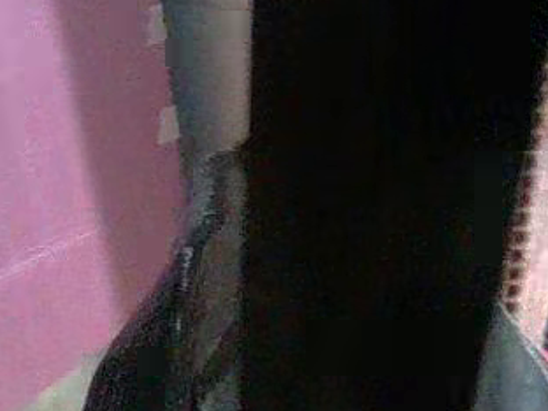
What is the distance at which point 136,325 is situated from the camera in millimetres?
76

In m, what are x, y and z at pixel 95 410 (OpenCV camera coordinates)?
(-0.017, 0.019, 0.068)

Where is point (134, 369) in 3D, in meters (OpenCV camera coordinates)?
(-0.013, 0.015, 0.068)

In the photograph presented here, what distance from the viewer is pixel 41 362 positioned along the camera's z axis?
613mm

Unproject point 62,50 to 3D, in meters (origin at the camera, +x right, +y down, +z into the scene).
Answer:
(-0.175, -0.128, 0.578)

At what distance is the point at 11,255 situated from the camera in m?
0.566

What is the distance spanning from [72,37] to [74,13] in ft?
0.067

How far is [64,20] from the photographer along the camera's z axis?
575 mm

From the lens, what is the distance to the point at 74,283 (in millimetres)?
630

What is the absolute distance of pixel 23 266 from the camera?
57.8 centimetres

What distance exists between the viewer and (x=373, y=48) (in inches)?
2.18

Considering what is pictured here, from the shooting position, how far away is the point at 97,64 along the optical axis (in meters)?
0.612

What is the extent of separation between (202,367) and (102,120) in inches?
23.25

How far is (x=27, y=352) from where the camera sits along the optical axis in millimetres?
597
